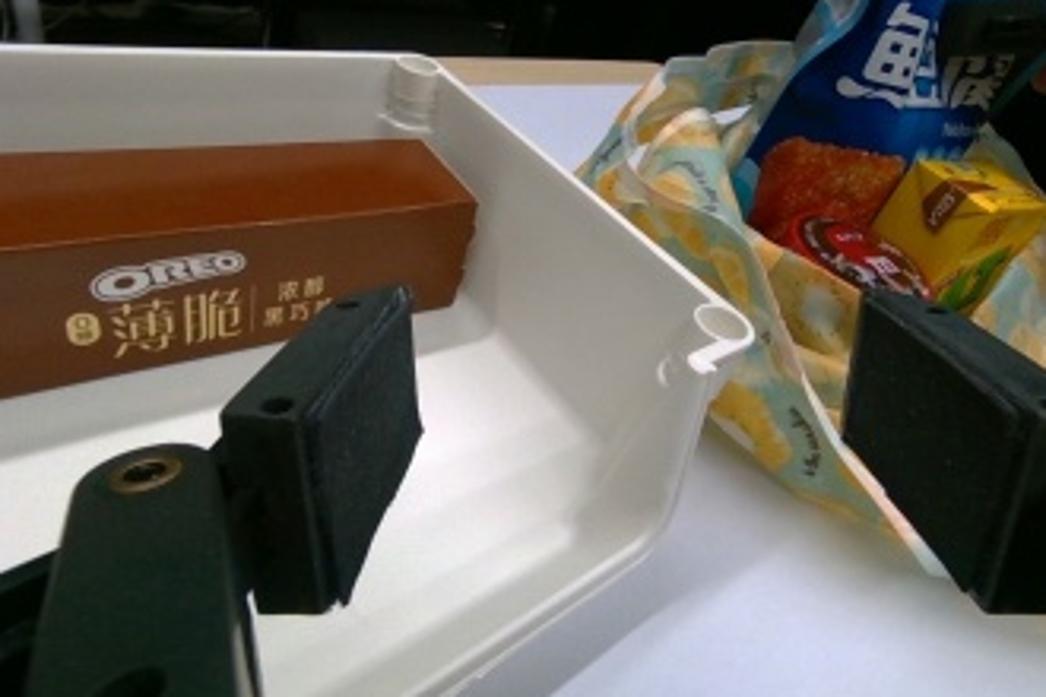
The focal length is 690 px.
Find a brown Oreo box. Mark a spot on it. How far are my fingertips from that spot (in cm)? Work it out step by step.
Where the fingertips would meet: at (650, 345), depth: about 11.2 cm
Brown Oreo box: at (115, 261), depth: about 19.2 cm
Ahead = object depth - fingertip depth = 19.2 - 11.2 = 8.0 cm
Right of the fingertips: about -14.3 cm
Down from the fingertips: about -2.2 cm
Total distance = sqrt(ahead^2 + right^2 + down^2) = sqrt(8.0^2 + (-14.3)^2 + (-2.2)^2) = 16.5 cm
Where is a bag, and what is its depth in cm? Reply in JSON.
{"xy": [657, 169], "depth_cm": 24.9}
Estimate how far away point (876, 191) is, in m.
0.307
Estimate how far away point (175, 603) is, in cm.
5.3
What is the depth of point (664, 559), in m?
0.231
